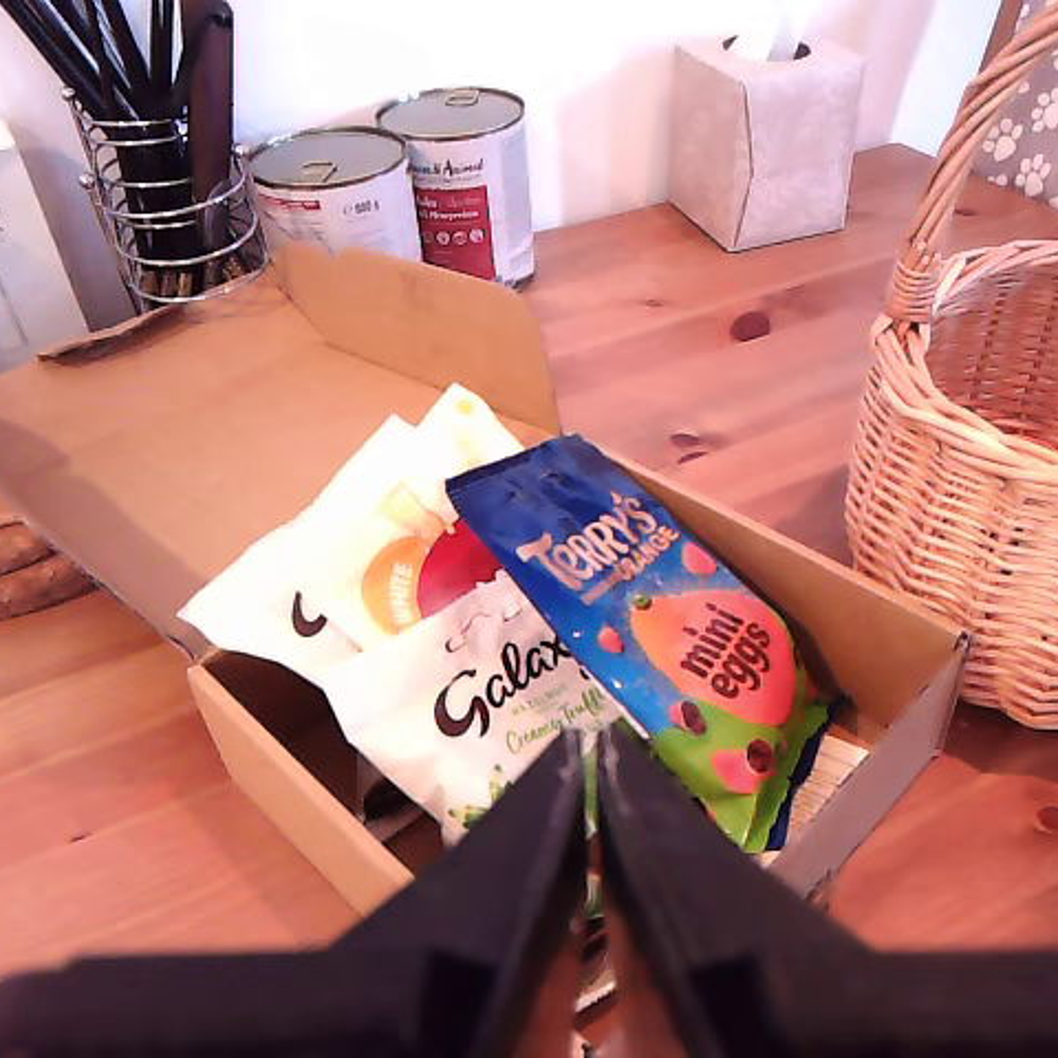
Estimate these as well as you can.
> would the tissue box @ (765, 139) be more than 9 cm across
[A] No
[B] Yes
B
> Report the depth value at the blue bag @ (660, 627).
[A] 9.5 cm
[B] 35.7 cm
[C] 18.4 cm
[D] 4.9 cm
B
